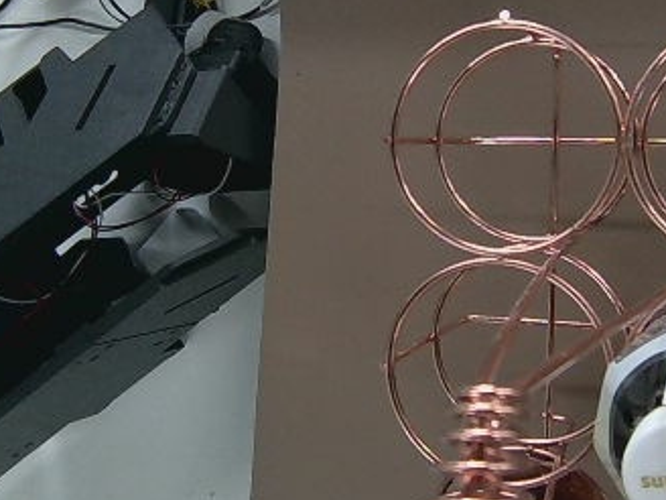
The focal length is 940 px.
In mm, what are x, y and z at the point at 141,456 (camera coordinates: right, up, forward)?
(-146, -158, 749)

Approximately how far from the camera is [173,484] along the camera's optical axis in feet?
2.419

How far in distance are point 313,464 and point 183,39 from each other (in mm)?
309

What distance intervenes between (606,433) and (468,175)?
239mm

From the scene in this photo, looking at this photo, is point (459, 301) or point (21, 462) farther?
point (21, 462)

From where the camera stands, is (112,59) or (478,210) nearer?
(478,210)

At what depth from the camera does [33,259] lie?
26.67 inches

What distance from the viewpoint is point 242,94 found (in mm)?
592

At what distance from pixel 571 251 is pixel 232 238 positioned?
0.659 ft

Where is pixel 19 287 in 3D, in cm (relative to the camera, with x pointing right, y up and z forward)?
(-21.6, -2.5, 67.2)

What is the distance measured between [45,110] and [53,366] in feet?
0.539

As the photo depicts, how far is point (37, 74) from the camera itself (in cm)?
65.4

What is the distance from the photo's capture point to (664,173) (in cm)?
48.2

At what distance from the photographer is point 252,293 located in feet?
2.283

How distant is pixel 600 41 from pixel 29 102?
1.258 ft

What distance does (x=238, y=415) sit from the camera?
70.9 cm

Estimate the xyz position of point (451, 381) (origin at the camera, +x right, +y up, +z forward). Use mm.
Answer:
(67, -74, 535)

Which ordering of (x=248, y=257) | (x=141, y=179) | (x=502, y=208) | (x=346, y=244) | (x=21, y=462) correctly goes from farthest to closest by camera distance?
(x=21, y=462) → (x=141, y=179) → (x=248, y=257) → (x=346, y=244) → (x=502, y=208)

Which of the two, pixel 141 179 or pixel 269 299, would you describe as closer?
pixel 269 299

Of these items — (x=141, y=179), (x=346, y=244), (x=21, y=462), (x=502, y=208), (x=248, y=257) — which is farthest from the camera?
(x=21, y=462)

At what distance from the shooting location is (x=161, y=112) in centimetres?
56.8

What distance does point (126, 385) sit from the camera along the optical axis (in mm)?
734

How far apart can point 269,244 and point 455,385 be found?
0.141m
